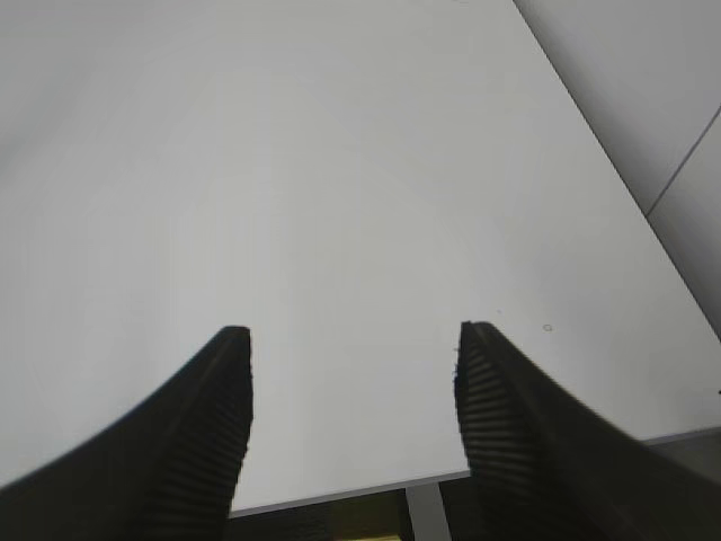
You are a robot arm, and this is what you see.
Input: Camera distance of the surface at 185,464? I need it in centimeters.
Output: 7.7 cm.
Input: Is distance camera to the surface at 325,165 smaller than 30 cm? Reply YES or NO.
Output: NO.
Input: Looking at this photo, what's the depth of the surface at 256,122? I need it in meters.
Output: 0.498 m.
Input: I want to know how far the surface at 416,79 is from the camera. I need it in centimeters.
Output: 53.8 cm.
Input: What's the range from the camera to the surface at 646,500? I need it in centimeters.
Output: 6.2 cm.
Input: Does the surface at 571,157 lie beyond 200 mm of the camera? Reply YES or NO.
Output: YES.
